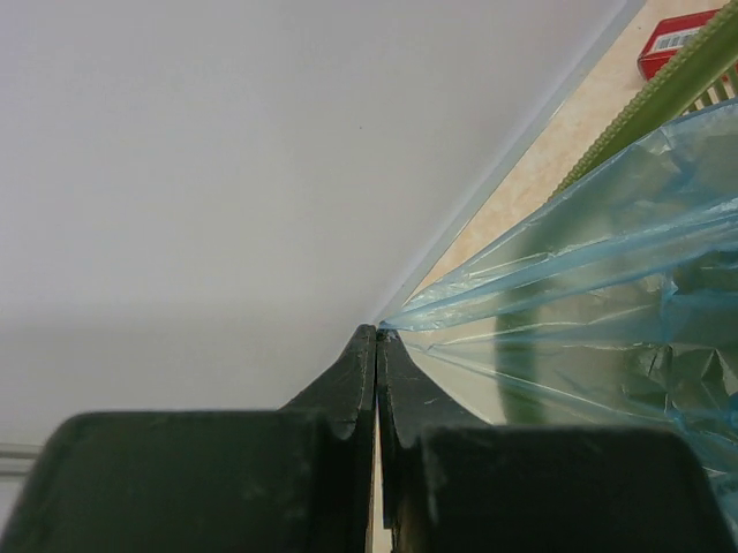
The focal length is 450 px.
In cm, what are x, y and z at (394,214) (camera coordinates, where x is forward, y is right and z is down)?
(58.7, 2.6, -8.1)

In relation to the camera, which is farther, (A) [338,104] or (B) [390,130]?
(B) [390,130]

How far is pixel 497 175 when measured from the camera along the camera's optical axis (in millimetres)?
591

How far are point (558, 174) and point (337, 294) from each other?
1.046 ft

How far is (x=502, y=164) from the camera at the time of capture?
1.937 ft

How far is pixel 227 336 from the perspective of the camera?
0.587m

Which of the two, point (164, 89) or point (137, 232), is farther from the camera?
point (137, 232)

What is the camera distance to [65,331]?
491mm

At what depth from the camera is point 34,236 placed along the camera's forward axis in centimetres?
42.7

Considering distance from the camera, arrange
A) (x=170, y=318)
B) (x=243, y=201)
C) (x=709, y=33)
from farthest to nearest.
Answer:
(x=170, y=318), (x=243, y=201), (x=709, y=33)

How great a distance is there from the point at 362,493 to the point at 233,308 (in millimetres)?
536

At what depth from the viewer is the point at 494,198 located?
0.579 m

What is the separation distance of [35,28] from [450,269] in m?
0.475

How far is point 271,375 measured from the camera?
2.155 ft

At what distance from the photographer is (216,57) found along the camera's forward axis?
1.335 feet

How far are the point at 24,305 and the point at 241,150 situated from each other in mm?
275

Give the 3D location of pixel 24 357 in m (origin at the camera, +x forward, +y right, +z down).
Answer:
(0.488, -0.384, 0.088)
